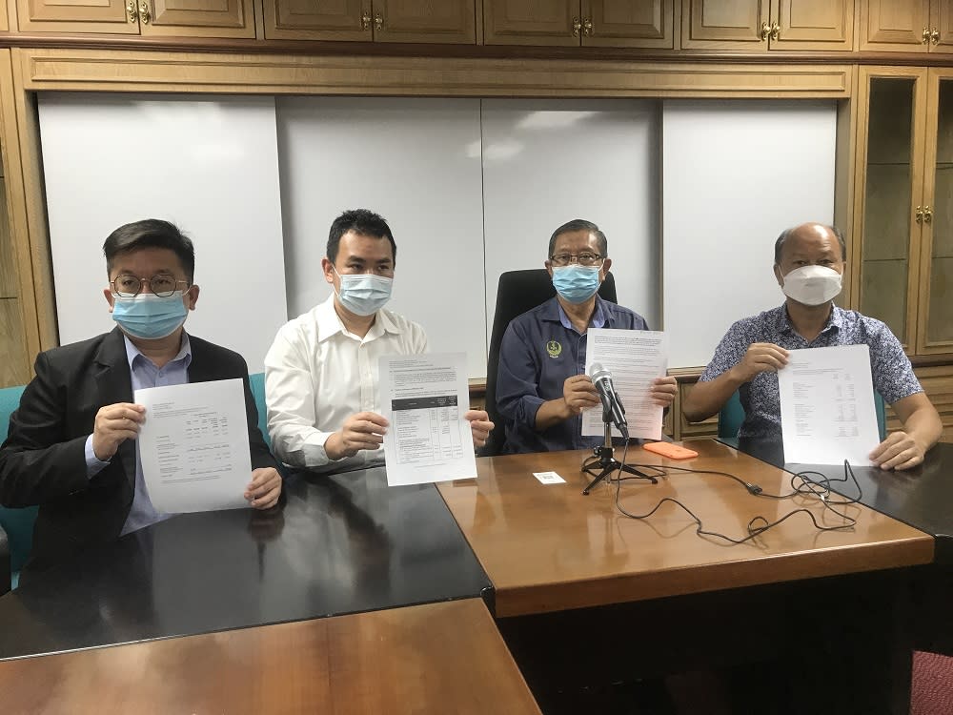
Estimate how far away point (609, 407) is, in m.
1.413
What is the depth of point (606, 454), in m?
1.467
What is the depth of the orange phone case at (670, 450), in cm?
164.1
